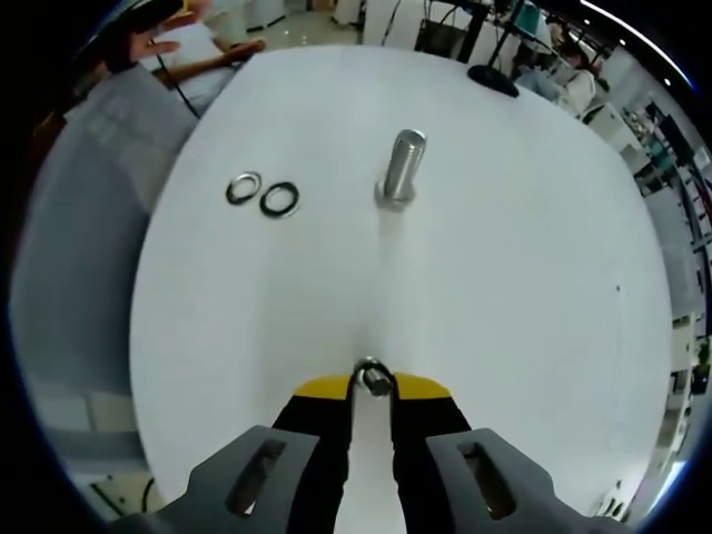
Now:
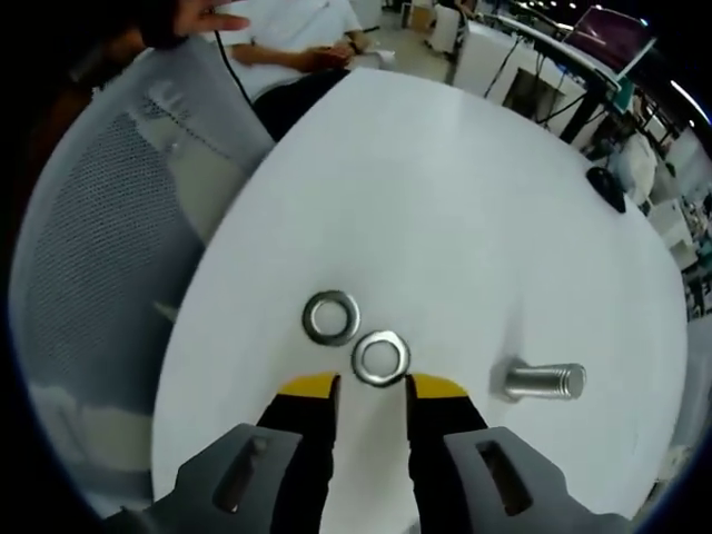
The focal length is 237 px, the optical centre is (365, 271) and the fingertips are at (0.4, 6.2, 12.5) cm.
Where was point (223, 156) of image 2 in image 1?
[161, 144]
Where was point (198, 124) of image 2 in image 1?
[142, 126]
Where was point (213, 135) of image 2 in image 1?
[154, 133]
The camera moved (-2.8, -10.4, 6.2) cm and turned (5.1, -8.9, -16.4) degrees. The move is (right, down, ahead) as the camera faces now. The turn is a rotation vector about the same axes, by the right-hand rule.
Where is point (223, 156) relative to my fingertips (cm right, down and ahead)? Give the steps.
In image 1: (161, 144)
Lens distortion: too large to triangulate
Estimated depth: about 16.8 cm
Right of the camera: about -13.0 cm
Down from the camera: about -10.5 cm
From the fingertips = (right, down, depth) - fingertips = (-13.0, -10.5, 16.8) - (0.4, 6.2, 12.5) = (-13.4, -16.7, 4.3) cm
Between the fingers? no
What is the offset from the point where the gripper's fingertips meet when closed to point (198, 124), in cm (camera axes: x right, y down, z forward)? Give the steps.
In image 1: (142, 126)
Lens distortion: too large to triangulate
Estimated depth: about 13.3 cm
Right of the camera: about -14.2 cm
Down from the camera: about -12.6 cm
From the fingertips = (right, down, depth) - fingertips = (-14.2, -12.6, 13.3) - (0.4, 6.2, 12.5) = (-14.6, -18.8, 0.8) cm
Between the fingers? no
